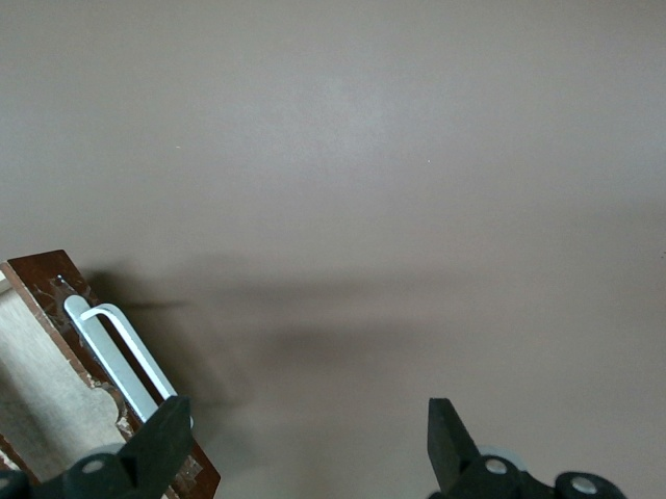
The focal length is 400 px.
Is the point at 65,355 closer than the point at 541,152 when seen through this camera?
Yes

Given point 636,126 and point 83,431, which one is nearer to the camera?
point 83,431

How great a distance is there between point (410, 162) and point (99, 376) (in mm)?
433

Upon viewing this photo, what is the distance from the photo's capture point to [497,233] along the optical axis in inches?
21.63

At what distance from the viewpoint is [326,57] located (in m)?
0.51

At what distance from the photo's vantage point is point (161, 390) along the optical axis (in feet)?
1.40

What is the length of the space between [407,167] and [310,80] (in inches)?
6.58

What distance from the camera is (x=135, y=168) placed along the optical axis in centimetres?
53.4

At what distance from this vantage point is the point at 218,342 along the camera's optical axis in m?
0.58

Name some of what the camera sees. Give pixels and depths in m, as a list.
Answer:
- handle (120, 355): 0.425 m

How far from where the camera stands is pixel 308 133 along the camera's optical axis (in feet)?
1.72

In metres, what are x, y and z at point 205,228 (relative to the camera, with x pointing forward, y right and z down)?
(0.550, -0.178, -0.037)

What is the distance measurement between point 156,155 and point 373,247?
313mm

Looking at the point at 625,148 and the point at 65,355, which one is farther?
the point at 625,148

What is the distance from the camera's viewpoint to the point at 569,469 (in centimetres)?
62.1

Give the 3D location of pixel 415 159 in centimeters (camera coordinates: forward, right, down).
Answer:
(53.1, 10.5, -12.6)

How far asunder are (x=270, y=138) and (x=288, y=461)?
480 mm

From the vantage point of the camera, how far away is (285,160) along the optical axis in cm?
53.2
